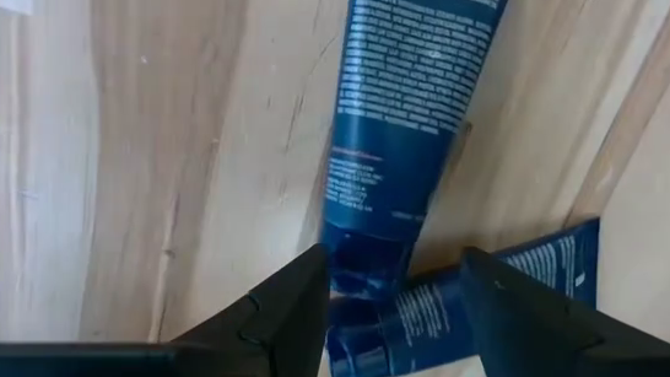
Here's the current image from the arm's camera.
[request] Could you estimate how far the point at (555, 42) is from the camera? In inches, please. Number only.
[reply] 4.7
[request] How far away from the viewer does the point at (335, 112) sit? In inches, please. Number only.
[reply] 4.2
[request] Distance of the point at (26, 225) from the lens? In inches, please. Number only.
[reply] 5.4
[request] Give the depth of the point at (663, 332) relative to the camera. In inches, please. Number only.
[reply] 6.0
